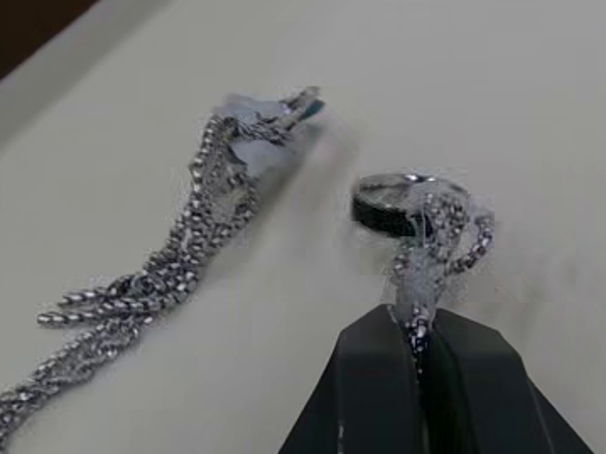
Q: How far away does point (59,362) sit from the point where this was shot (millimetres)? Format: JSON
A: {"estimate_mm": 114}
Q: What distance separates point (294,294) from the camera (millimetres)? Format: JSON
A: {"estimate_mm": 118}
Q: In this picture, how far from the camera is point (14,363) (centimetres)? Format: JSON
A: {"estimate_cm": 11.7}
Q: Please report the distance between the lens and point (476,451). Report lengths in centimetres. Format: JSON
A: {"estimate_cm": 6.5}
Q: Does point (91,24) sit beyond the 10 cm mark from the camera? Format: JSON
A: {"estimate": true}
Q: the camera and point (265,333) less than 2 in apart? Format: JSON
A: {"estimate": false}
